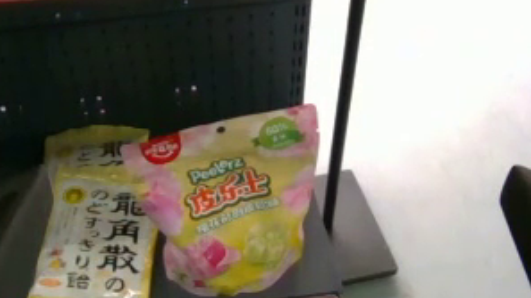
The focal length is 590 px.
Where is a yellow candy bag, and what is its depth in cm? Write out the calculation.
Pixel: (224, 172)
Edges: (156, 224), (311, 190)
Apparent size = √((311 - 156)² + (224 - 190)²) = 159 px
Physical size ≈ 15.2 cm
Depth = focal length · physical size / apparent size = 590 · 15.2 / 159 = 56.4 cm
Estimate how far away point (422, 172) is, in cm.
141.4
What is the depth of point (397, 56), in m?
1.625
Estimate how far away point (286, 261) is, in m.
0.635
